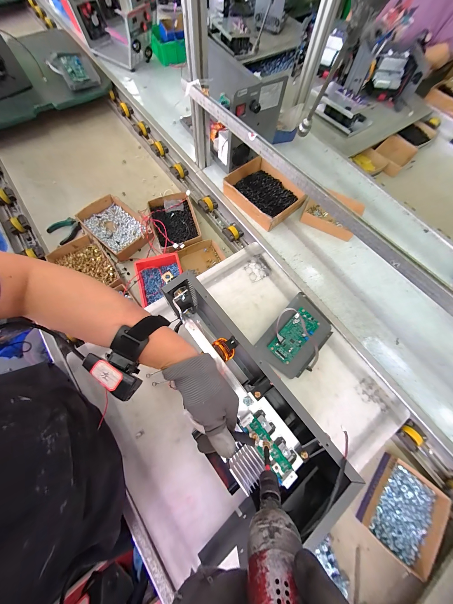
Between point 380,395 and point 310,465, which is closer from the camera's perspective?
point 310,465

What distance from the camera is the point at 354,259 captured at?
66.1 cm

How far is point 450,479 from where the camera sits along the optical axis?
1.641 feet

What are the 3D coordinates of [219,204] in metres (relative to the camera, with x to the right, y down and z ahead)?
(-0.023, -0.345, 0.744)

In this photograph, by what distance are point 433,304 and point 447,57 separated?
132.5 cm

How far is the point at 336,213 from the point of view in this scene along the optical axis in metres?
0.383

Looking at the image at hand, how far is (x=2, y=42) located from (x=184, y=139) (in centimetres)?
70.1

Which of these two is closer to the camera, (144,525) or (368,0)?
(368,0)

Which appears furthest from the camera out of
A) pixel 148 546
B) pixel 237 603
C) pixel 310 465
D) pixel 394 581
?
pixel 394 581

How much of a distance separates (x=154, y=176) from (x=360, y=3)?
779mm

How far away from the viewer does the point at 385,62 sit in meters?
0.910

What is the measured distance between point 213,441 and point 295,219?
26.67 inches

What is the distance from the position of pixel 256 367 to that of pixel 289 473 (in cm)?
22.6

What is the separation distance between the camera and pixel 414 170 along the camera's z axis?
0.955 m

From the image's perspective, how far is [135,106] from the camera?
0.896 m

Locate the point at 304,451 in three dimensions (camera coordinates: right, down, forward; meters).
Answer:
(0.121, 0.232, 0.328)

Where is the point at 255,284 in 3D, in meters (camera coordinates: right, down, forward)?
(0.085, -0.051, 0.618)

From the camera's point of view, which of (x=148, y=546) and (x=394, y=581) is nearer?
(x=148, y=546)

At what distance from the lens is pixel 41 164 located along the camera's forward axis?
82.6 cm

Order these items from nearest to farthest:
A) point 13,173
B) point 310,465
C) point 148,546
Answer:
1. point 310,465
2. point 148,546
3. point 13,173

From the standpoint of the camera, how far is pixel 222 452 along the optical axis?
245mm

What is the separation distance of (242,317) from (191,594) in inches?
18.50

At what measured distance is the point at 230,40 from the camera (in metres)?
1.016
